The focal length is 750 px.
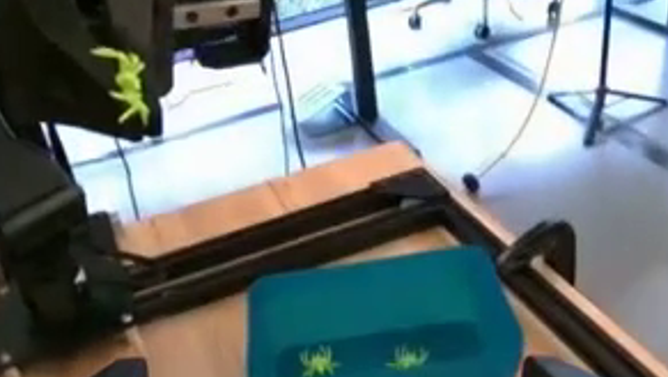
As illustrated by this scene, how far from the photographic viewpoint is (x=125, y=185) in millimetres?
2653

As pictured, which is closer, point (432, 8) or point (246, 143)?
point (246, 143)

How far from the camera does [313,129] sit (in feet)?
9.409

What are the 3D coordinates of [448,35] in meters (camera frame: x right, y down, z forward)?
(0.514, -0.689, 3.545)

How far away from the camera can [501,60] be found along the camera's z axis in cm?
323.2

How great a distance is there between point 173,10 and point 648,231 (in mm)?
2029

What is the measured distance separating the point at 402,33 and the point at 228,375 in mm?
3214

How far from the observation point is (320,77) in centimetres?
327.5

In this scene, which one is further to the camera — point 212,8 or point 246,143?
point 246,143

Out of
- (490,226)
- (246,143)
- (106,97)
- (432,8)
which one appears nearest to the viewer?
(106,97)

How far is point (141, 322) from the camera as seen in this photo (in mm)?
652

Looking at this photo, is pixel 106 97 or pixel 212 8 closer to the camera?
pixel 106 97

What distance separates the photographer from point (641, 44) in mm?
3232

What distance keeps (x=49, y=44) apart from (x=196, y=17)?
0.084m

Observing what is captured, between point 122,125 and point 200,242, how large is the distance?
46.5 centimetres

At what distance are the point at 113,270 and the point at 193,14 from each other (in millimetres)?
381

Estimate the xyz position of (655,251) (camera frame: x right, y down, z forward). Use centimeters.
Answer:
(84.8, 17.3, 203.9)

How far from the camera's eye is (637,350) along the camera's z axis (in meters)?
0.538

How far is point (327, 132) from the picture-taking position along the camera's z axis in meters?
2.831

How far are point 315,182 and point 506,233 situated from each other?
0.224m

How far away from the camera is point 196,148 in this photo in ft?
9.318

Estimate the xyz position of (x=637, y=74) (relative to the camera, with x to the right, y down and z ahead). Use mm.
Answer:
(1145, -424, 2984)

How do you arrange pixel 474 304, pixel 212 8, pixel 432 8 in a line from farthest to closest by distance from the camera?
1. pixel 432 8
2. pixel 474 304
3. pixel 212 8
